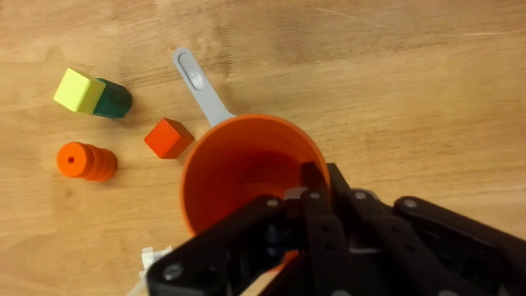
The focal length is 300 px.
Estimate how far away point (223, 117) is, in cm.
26.5
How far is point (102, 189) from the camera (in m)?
0.348
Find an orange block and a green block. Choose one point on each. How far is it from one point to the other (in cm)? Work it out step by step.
Orange block: at (169, 138), depth ≈ 30.0 cm
Green block: at (113, 100), depth ≈ 31.7 cm
Difference across the image ≈ 7.6 cm
Depth difference = 31.7 - 30.0 = 1.7 cm
Total distance = sqrt(difference across the image^2 + depth difference^2) = sqrt(7.6^2 + 1.7^2) = 7.8 cm
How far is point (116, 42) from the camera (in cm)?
35.2
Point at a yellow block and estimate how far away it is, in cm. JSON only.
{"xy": [79, 91], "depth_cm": 28.2}
